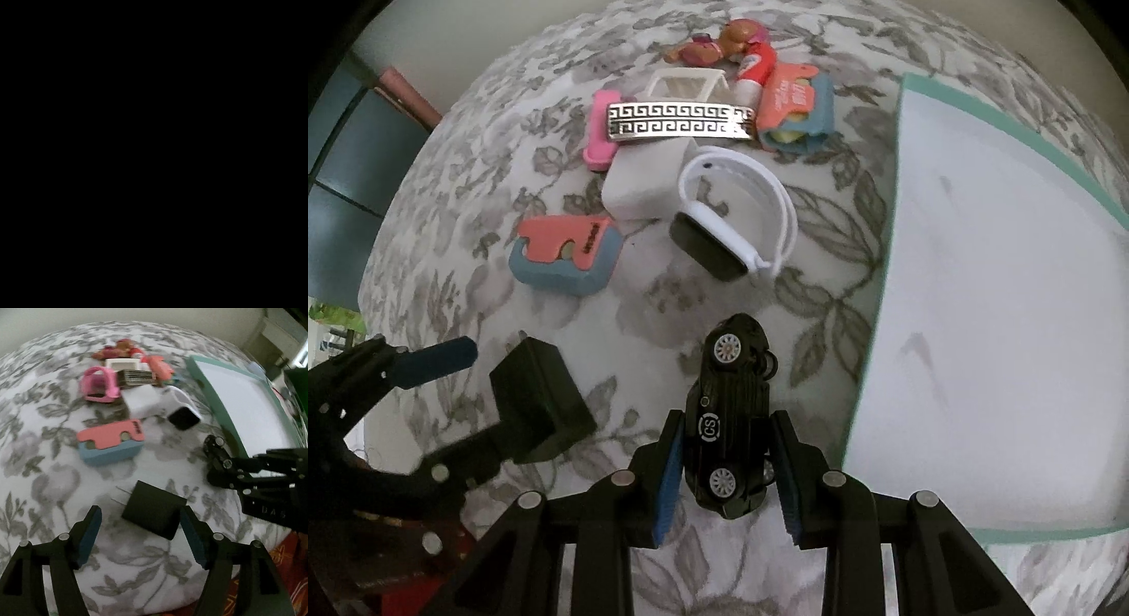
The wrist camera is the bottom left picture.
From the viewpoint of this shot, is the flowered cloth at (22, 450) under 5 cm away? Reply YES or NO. NO
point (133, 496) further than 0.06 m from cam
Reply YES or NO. YES
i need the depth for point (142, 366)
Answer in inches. 7.8 in
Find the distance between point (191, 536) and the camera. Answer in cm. 8.7 cm
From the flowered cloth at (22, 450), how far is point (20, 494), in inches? 2.3 in
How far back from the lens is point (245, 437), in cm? 21.6 cm
